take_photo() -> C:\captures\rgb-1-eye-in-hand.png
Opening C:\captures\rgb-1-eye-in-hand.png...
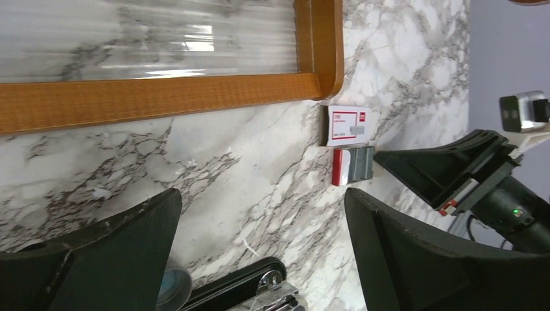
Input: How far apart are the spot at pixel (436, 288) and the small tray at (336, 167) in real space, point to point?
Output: 224 mm
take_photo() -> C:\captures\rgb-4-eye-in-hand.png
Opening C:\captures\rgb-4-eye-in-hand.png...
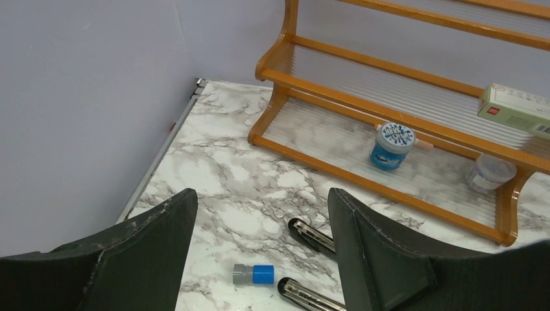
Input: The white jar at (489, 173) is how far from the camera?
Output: 479 mm
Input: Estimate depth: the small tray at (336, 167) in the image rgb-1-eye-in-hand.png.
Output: 291 mm
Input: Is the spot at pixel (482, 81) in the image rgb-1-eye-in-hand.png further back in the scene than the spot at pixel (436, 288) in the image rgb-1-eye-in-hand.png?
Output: yes
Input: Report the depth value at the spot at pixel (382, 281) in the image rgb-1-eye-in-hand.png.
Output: 101 mm
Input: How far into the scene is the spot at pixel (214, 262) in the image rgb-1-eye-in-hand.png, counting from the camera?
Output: 212 mm
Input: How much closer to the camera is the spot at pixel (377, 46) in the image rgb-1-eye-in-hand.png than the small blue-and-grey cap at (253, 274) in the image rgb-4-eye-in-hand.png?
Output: 89 mm
